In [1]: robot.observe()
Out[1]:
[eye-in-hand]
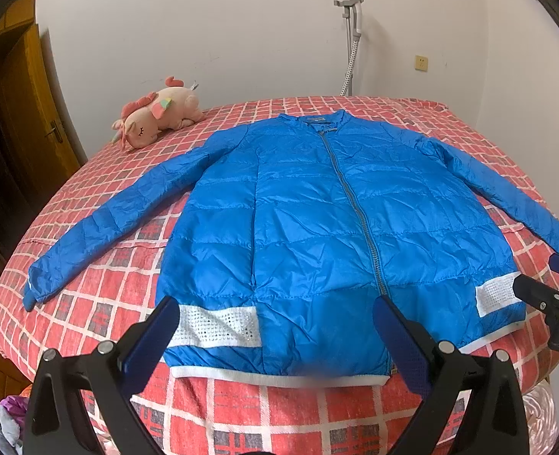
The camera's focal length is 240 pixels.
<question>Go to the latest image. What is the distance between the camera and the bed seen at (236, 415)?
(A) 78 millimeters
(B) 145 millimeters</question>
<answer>B</answer>
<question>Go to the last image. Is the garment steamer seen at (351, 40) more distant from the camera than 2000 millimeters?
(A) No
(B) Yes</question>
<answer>A</answer>
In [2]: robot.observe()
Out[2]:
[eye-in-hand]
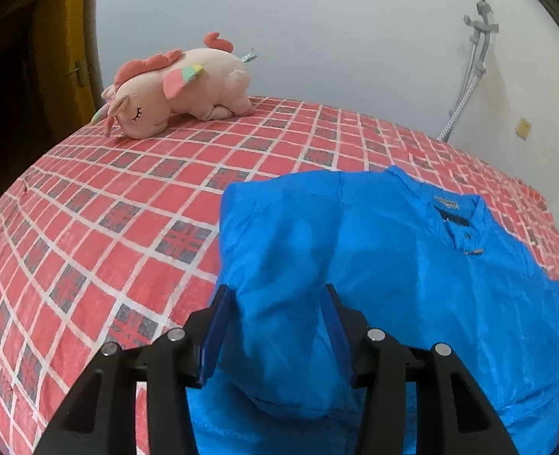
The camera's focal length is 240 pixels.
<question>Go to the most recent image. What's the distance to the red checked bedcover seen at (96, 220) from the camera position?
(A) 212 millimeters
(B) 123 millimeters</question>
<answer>A</answer>
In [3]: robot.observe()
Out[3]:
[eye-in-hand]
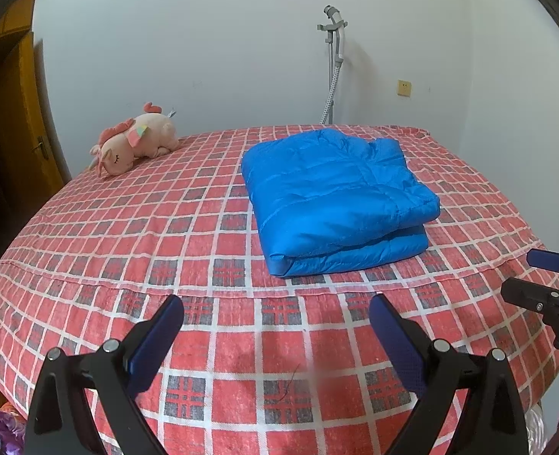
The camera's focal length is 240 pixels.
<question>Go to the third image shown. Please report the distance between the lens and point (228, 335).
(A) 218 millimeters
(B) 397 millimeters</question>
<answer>A</answer>
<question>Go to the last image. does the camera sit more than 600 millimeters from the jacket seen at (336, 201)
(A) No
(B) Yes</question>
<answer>A</answer>
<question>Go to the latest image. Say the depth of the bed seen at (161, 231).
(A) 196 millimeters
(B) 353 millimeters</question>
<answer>B</answer>
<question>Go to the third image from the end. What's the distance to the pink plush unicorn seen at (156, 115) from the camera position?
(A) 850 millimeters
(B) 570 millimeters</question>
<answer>B</answer>
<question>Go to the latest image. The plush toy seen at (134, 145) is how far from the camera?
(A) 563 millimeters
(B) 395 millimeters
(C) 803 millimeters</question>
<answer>A</answer>
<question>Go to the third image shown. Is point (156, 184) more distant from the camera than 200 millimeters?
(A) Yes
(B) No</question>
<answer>A</answer>
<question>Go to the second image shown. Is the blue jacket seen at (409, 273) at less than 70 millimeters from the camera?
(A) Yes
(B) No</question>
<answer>B</answer>
